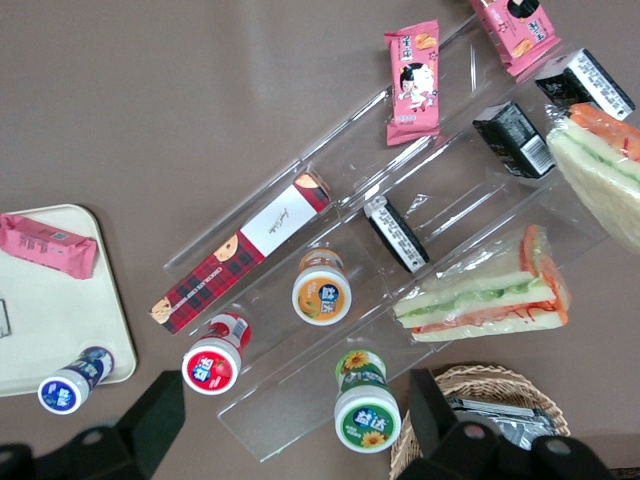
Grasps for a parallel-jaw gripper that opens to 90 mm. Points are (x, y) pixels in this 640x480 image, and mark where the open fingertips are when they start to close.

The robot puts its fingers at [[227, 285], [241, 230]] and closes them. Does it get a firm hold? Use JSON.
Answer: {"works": false, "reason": "too_narrow"}

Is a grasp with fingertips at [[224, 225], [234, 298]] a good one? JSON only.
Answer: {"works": false, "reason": "blocked"}

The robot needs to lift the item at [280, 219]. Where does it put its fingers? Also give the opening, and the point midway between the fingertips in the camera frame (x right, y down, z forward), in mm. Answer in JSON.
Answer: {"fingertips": [[223, 229], [261, 270]], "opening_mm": 63, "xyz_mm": [-93, 11, 440]}

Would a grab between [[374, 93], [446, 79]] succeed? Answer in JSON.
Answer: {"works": true}

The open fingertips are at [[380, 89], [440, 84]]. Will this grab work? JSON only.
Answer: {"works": true}

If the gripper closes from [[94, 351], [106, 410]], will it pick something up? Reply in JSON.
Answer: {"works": false, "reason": "slips"}

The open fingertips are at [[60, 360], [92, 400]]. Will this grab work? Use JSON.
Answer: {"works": true}

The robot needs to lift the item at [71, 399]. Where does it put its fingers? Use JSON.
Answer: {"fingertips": [[53, 363], [96, 401]]}

